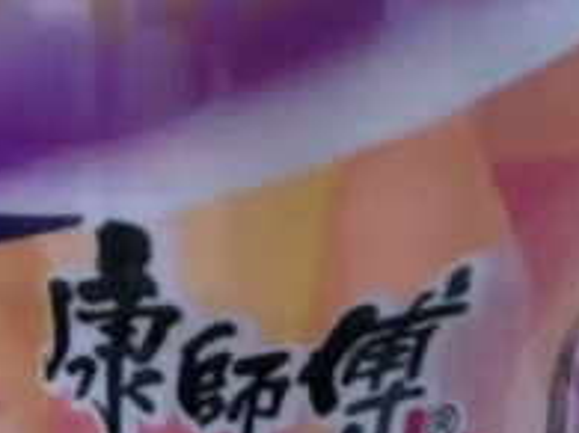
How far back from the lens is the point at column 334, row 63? about 0.054 metres
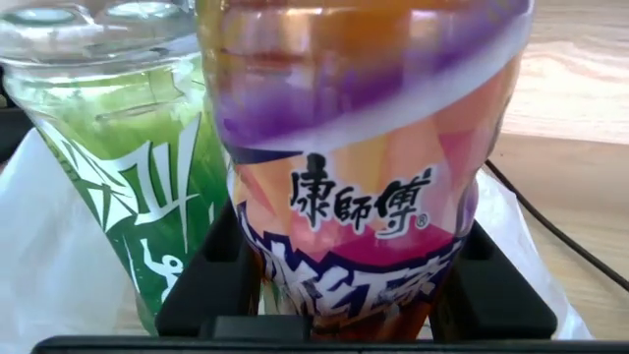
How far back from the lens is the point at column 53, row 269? about 0.137 metres
